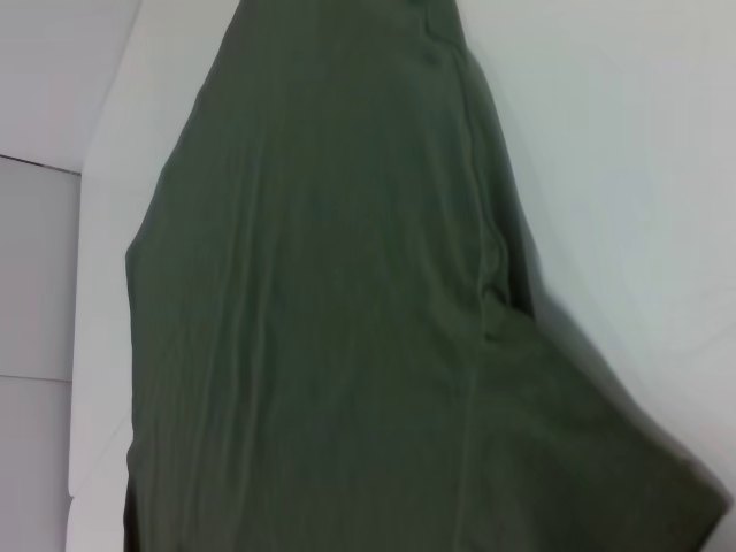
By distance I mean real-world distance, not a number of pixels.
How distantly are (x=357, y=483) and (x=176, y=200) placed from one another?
42.7 centimetres

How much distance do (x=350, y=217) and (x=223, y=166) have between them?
23.3 cm

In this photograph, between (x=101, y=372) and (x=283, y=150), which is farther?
(x=101, y=372)

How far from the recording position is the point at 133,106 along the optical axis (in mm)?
923

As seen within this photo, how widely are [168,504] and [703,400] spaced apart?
0.452m

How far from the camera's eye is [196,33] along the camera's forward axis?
2.332 feet

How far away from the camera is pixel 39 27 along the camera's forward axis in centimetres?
96.6

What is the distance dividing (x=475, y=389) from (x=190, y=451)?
12.90 inches

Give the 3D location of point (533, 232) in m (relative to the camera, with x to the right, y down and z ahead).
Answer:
(0.059, -0.017, 0.258)

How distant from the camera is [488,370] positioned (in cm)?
25.2

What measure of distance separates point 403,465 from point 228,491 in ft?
0.634

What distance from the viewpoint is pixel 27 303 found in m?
1.032

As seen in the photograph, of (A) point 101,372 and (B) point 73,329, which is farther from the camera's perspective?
(B) point 73,329

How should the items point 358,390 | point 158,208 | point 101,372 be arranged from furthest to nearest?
point 101,372 > point 158,208 > point 358,390

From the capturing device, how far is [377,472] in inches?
12.16

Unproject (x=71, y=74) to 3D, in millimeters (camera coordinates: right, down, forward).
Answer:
(-447, -301, 1038)

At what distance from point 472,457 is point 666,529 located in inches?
3.08

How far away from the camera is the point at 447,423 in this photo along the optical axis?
27.4cm

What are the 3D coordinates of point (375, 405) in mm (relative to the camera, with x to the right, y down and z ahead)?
(0, 58, 319)

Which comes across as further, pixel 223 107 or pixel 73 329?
pixel 73 329

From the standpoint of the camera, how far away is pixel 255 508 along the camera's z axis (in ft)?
1.340

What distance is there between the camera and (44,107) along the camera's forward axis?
1076 millimetres

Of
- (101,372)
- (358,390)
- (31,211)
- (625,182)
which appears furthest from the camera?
(31,211)
